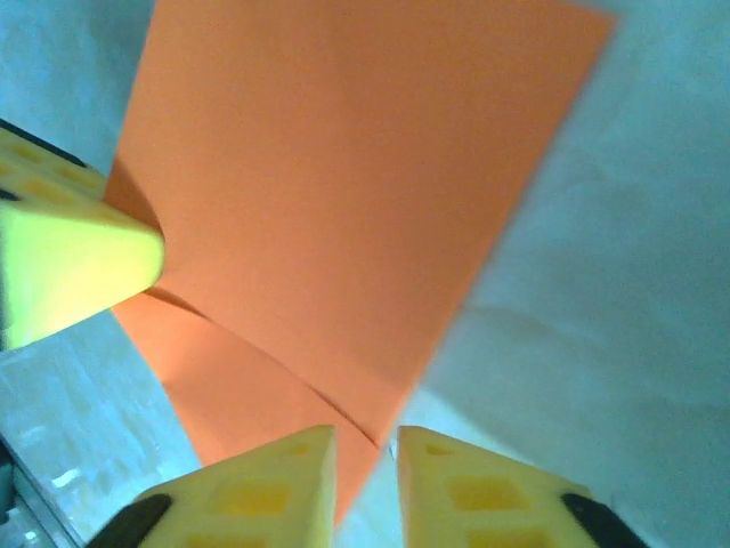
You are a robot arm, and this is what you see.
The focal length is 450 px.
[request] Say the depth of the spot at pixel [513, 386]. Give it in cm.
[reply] 9.5cm from the camera.
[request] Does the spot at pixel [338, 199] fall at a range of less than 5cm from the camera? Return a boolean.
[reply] false
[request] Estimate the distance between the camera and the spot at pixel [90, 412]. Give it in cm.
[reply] It's roughly 22.1cm from the lens.
